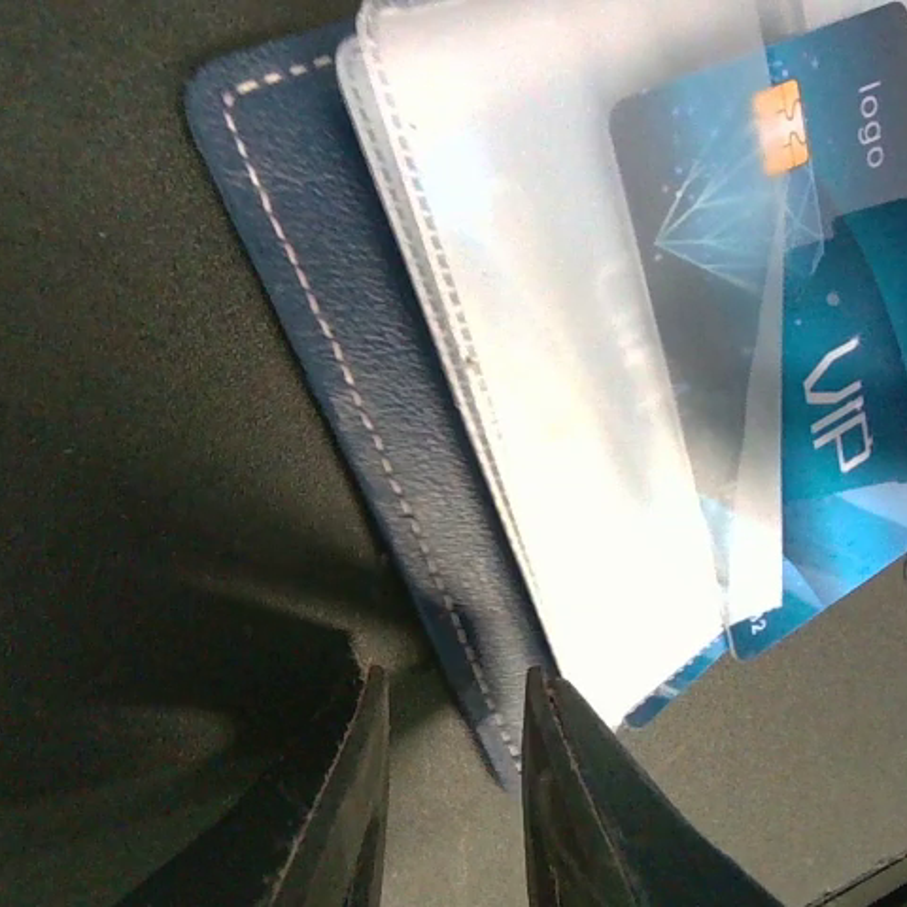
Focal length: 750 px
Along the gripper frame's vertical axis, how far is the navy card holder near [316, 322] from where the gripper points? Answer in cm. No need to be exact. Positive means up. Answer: 5
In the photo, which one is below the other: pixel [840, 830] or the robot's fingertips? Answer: pixel [840, 830]
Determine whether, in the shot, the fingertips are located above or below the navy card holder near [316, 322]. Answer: below
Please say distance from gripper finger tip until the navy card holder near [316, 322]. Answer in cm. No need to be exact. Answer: 5
